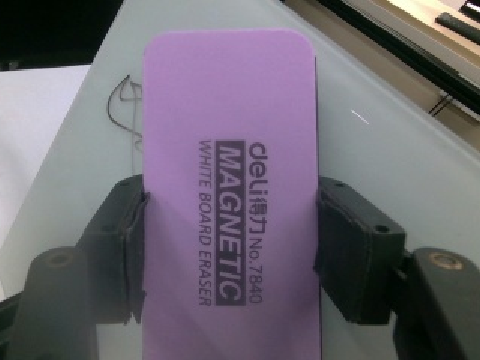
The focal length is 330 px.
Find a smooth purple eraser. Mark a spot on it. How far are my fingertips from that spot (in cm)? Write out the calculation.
Where the fingertips would meet: at (224, 198), depth ~ 11.2 cm
Smooth purple eraser: at (231, 168), depth ~ 8.7 cm
Ahead = object depth - fingertip depth = 8.7 - 11.2 = -2.5 cm
Right of the fingertips ~ 0.0 cm
Down from the fingertips ~ -0.9 cm
Distance = sqrt(ahead**2 + right**2 + down**2) = sqrt((-2.5)**2 + 0.0**2 + (-0.9)**2) = 2.7 cm
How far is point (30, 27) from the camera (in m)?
1.180
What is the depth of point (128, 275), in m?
0.071
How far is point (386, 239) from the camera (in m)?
0.066
